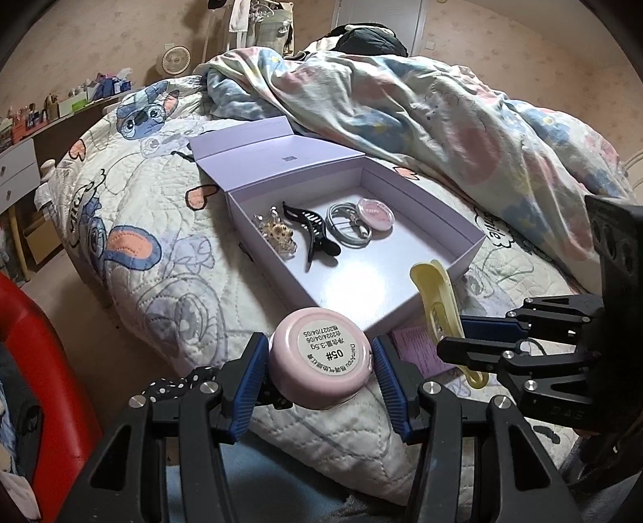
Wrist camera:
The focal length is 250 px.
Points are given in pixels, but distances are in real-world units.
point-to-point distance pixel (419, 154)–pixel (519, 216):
25.0 cm
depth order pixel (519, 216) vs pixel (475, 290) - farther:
pixel (519, 216)
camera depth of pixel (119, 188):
31.0 cm
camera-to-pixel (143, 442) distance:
4.4 cm
